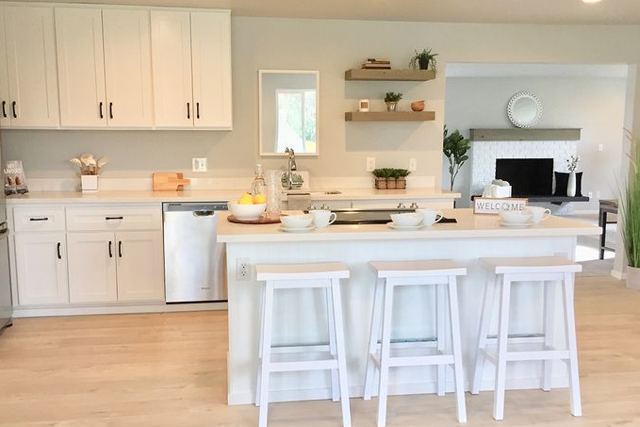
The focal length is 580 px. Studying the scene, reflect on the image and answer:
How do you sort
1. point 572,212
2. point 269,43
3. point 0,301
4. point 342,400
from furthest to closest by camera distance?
point 572,212
point 269,43
point 0,301
point 342,400

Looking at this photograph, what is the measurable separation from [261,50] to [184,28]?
2.24 feet

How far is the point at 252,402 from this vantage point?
291cm

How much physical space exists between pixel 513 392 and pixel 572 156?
26.3 feet

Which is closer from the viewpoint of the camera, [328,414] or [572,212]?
[328,414]

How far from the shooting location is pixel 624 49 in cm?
526

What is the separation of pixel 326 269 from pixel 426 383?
3.05ft

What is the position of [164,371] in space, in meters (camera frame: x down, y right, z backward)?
(0.91, -0.89, -3.32)

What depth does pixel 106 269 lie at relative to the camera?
4300 millimetres

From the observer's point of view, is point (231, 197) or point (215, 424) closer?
point (215, 424)

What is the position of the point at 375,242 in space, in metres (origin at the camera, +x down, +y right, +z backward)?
(0.15, 0.28, -2.93)

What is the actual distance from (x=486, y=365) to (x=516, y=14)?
2979 mm

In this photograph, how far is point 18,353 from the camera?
359cm

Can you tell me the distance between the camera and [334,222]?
3.08 meters

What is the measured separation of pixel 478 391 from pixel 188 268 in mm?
2318

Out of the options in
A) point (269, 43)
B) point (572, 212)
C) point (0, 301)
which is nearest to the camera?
point (0, 301)

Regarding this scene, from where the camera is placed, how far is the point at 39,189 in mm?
4751

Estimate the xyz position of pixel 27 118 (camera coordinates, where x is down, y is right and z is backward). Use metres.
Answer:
(-0.73, -2.23, -4.40)

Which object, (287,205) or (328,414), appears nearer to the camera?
(328,414)

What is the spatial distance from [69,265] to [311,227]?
2328 mm

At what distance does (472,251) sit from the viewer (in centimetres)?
302

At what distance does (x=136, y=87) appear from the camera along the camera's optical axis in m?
4.49

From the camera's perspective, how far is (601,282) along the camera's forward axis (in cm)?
536
